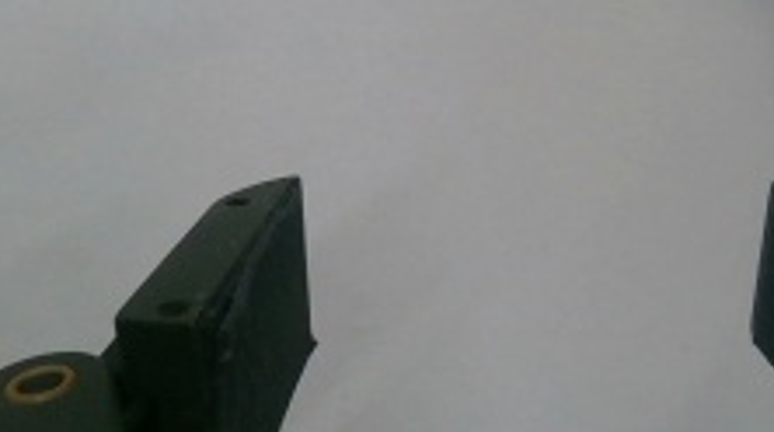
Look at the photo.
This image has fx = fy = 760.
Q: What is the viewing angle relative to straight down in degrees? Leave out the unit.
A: 34
